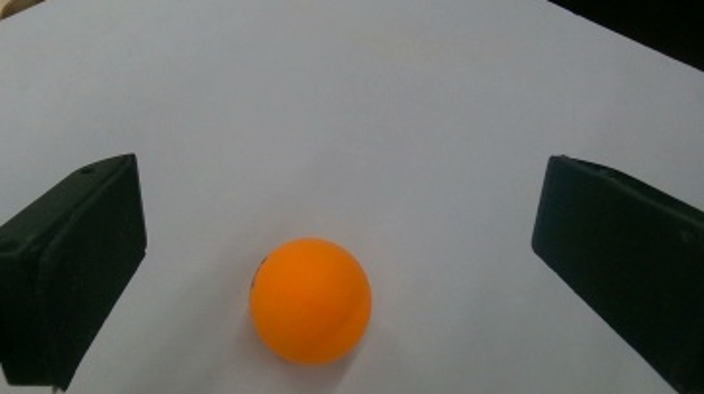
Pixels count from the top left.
Does the width of the orange ball exceed 0.082 m? (yes/no)
No.
From where this photo was taken, how far away is the orange ball? Answer in m. Just the number.
0.126
